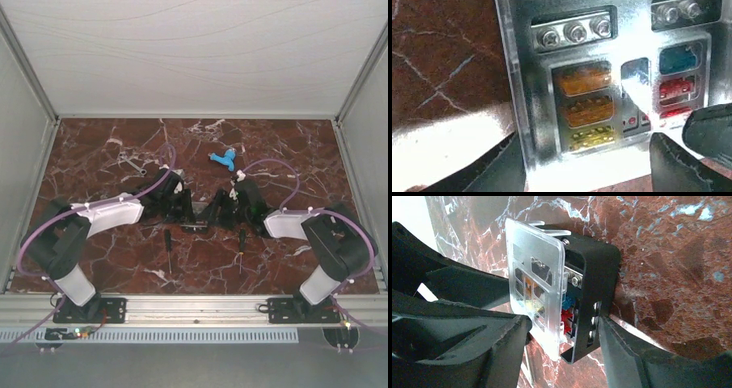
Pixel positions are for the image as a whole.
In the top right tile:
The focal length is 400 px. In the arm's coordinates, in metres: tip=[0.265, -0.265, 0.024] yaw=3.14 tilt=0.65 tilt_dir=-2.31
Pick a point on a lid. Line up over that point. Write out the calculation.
Lid: at (619, 48)
Going straight down, the gripper lands at: (573, 136)
Error right in the picture ~ 0.016 m
Error up in the picture ~ 0.035 m
Picture right, in the arm's axes = (cos(yaw), sin(yaw)) = (cos(3.14), sin(3.14)) = (-1.000, 0.002)
Picture up, in the arm's axes = (-sin(yaw), cos(yaw)) = (-0.002, -1.000)
Move = error right * picture right + error up * picture up = 0.016 * (-1.000, 0.002) + 0.035 * (-0.002, -1.000) = (-0.016, -0.035) m
New position = tip + move = (0.265, -0.265) + (-0.016, -0.035) = (0.249, -0.300) m
Length of the move = sqrt((-0.016)**2 + (-0.035)**2) = 0.038 m
Lined up before the move (within 0.02 m)? 0.038 >= 0.02, so no
